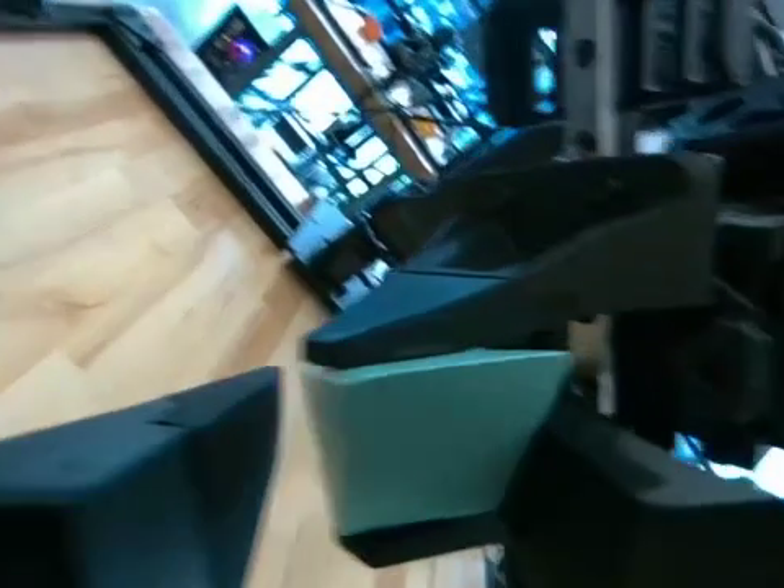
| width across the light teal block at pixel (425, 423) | 3.4 cm |
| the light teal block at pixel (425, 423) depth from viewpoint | 8.2 cm |
